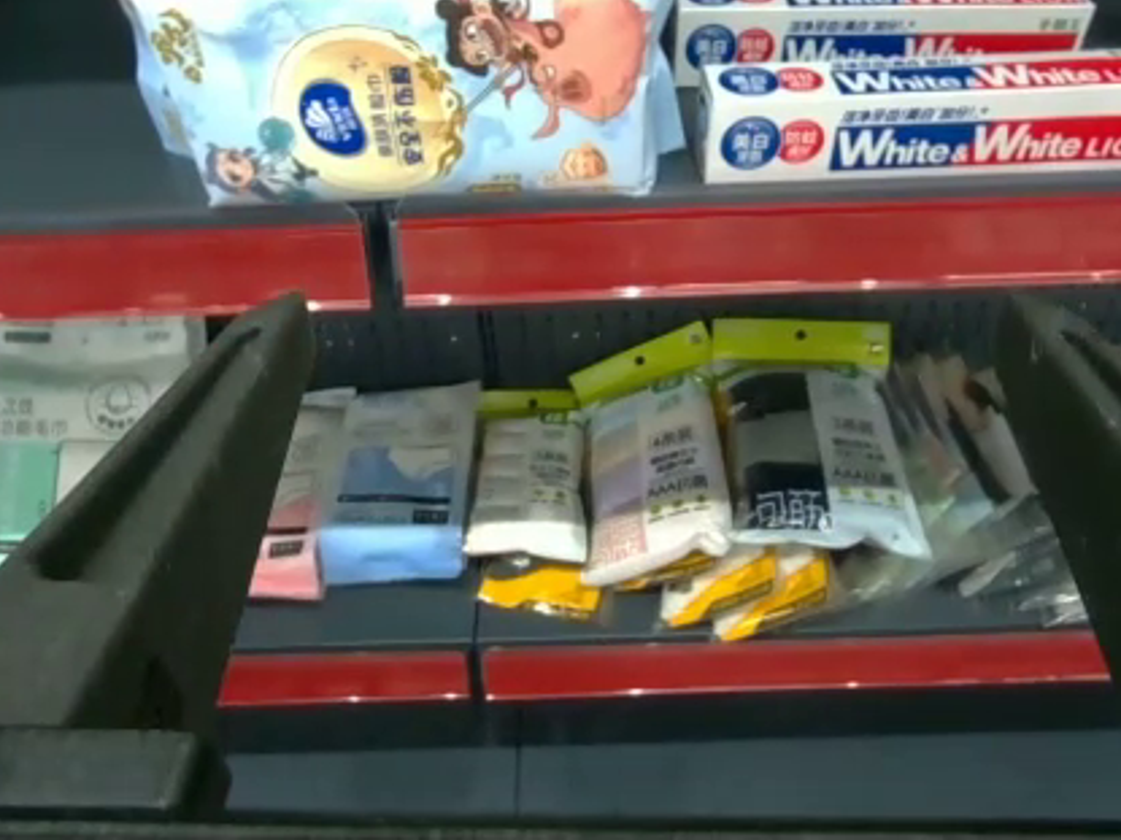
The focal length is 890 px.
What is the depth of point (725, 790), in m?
0.976
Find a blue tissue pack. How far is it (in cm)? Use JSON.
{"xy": [393, 528], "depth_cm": 74.4}
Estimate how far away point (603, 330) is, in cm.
84.6
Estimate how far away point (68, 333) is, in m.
0.779
